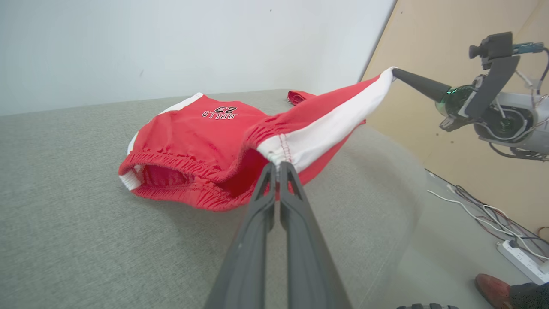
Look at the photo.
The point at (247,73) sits 73.5 cm from the camera.
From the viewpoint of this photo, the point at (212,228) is 21.5 cm away.
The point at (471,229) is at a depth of 94.8 cm.
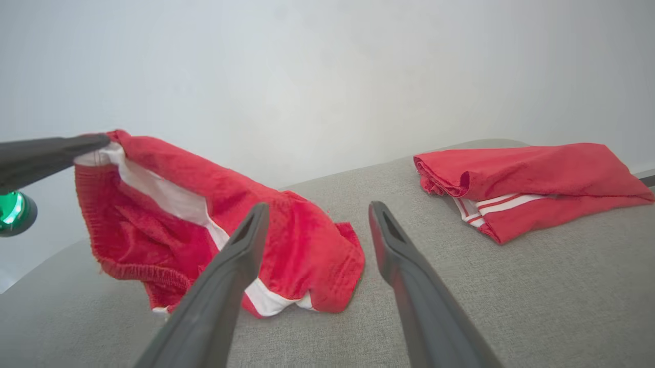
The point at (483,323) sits 18.8 cm from the camera.
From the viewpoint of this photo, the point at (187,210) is 24.3 cm away.
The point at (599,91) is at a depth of 56.8 cm.
